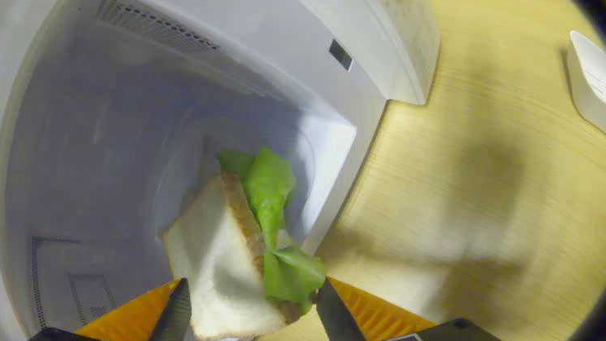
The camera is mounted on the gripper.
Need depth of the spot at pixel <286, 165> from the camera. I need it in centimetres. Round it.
Estimated at 18 centimetres.

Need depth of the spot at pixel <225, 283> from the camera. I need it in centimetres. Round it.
Estimated at 15 centimetres.

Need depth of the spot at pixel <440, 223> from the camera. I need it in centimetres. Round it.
Estimated at 18 centimetres.

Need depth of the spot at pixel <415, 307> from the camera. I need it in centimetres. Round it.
Estimated at 17 centimetres.

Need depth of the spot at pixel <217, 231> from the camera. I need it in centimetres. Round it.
Estimated at 16 centimetres.

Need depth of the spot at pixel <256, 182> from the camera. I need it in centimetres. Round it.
Estimated at 18 centimetres.

